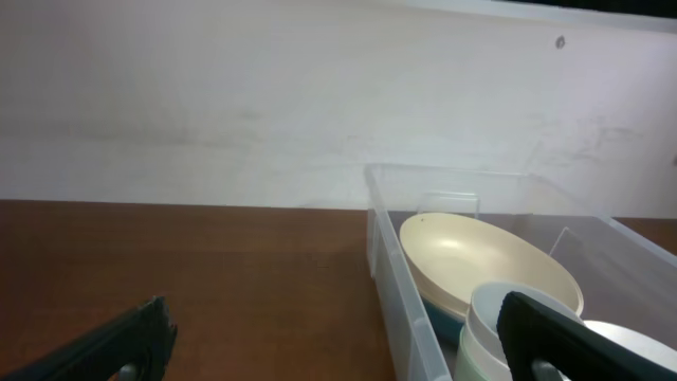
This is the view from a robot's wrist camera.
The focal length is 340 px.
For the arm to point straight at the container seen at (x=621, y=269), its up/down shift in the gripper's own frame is 16.7 cm down.
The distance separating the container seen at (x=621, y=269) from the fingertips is 41.6 cm.
